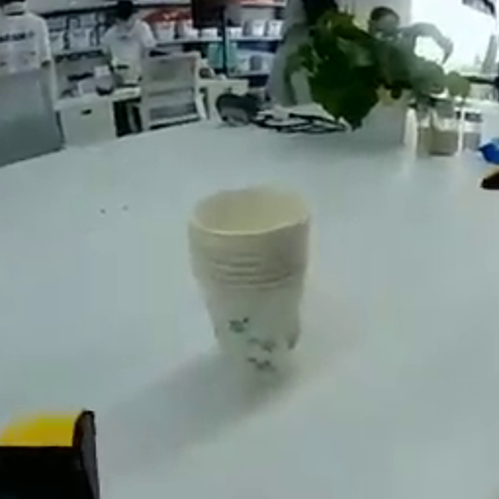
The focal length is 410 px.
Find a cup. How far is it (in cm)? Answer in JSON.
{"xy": [237, 239], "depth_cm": 21.5}
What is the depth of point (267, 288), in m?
0.23
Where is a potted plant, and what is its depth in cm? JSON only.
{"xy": [359, 71], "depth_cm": 80.1}
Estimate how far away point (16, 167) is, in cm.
87.5
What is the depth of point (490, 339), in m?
0.30
